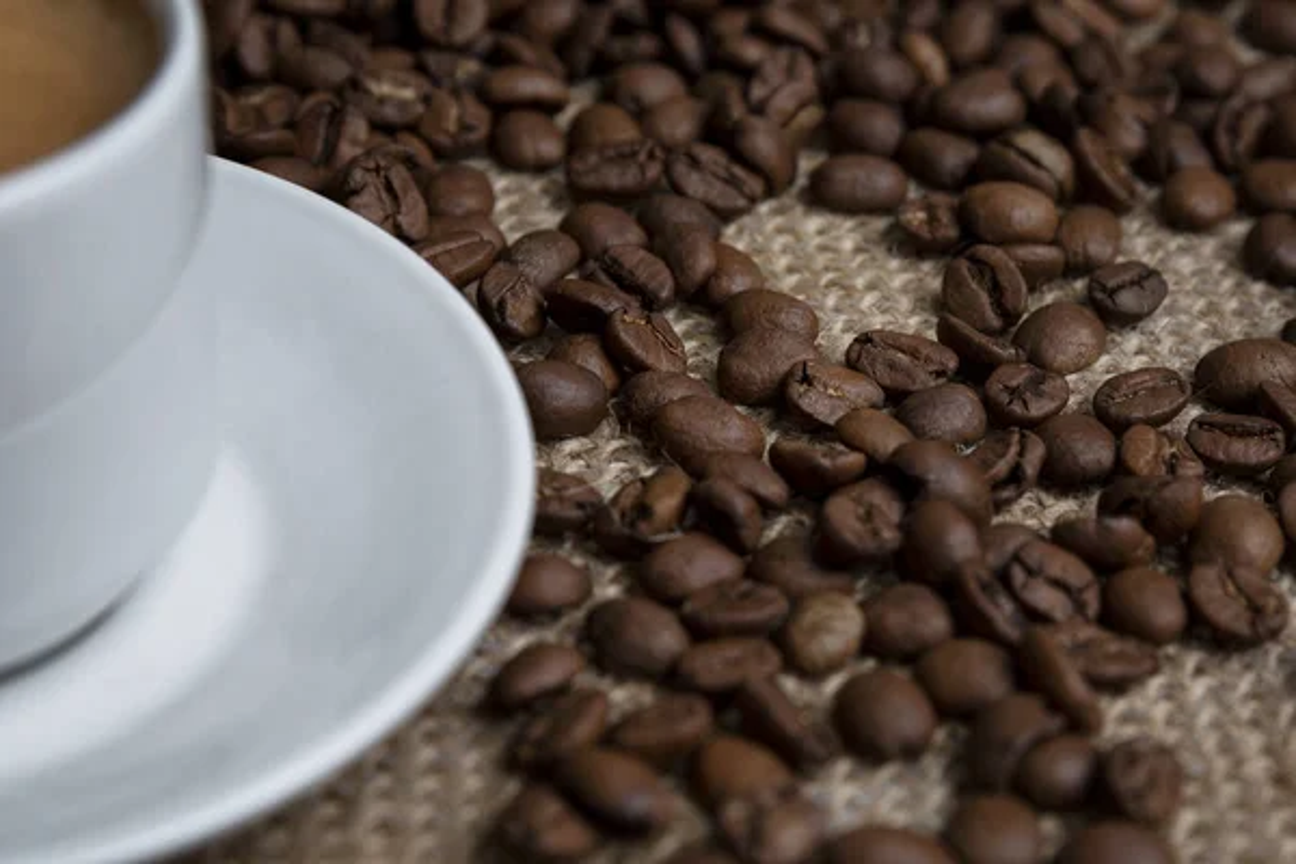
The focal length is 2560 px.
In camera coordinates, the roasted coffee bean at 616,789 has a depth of 234 mm.
